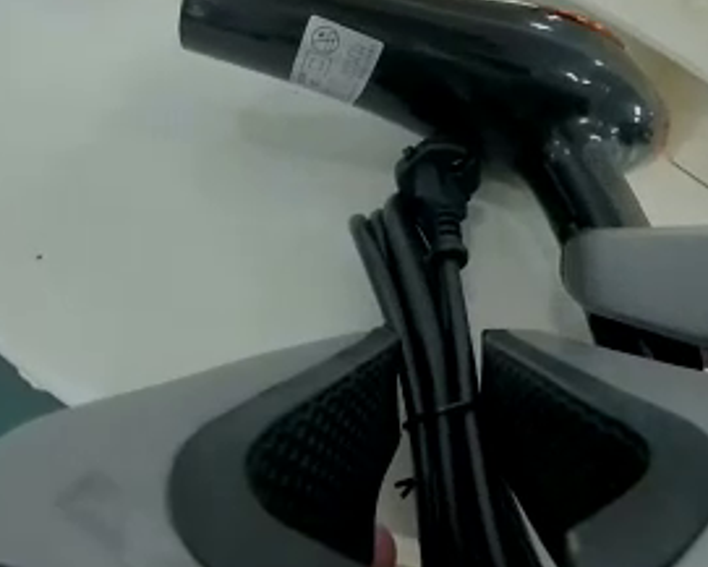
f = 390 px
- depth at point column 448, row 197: 13cm
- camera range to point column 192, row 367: 12cm
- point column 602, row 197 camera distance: 12cm
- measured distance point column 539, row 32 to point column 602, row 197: 7cm
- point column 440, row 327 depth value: 12cm
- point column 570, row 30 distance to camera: 11cm
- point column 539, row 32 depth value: 11cm
